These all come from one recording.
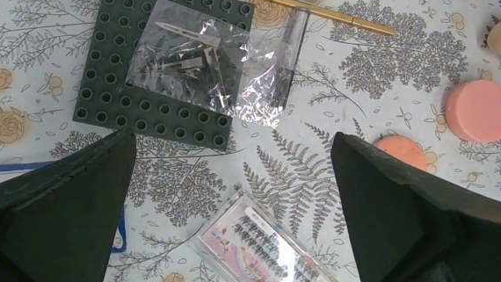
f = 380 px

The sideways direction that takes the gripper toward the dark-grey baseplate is left.
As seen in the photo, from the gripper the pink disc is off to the right.
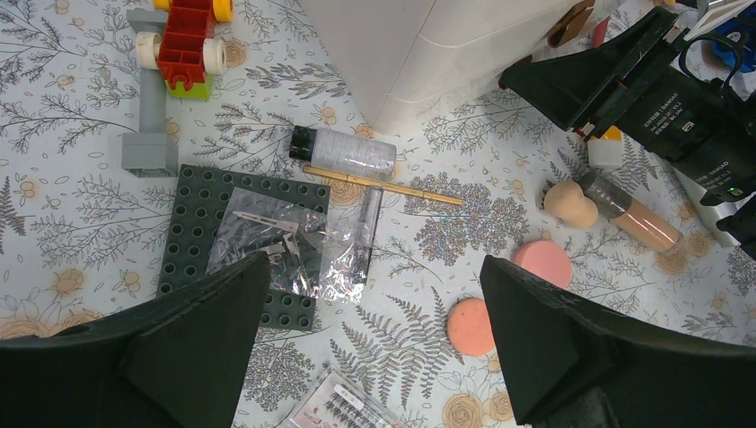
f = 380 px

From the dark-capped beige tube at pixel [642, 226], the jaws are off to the left as seen in the photo.
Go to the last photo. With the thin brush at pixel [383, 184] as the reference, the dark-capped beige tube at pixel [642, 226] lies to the right in the picture.
